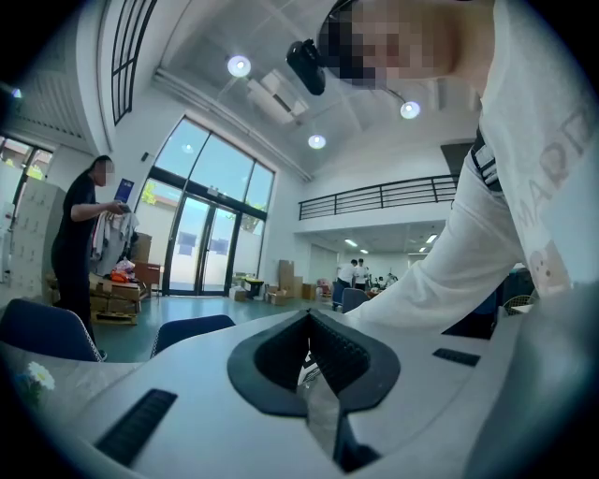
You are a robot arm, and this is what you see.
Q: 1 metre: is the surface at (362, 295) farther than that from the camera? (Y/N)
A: Y
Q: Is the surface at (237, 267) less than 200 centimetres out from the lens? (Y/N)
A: N
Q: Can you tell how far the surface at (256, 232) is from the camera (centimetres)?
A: Looks like 442.9 centimetres.
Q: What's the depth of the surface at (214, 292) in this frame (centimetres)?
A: About 326.0 centimetres.
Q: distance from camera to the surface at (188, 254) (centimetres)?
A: 285.6 centimetres from the camera.
